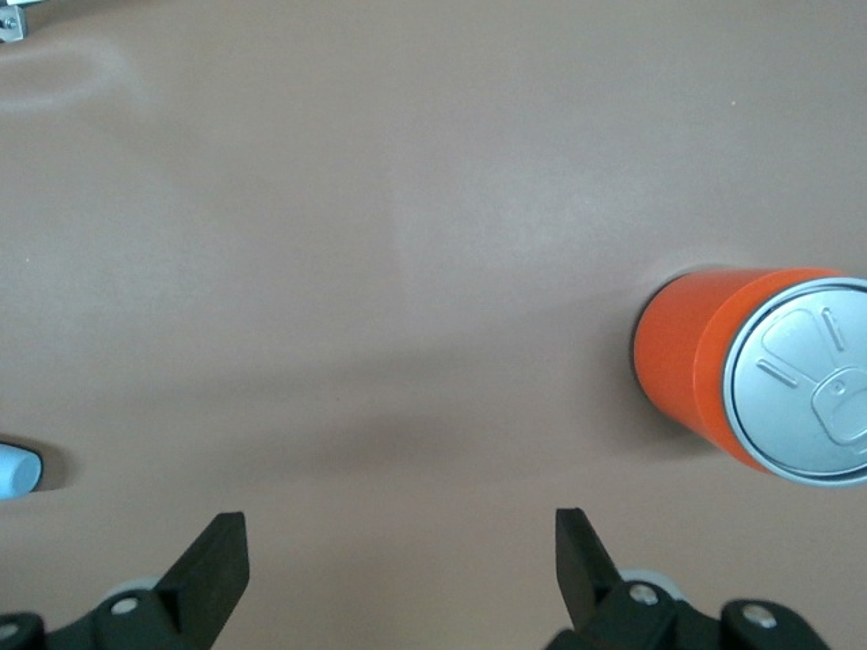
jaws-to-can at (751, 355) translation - right: 0.258 m; up: 0.009 m; forward: 0.242 m
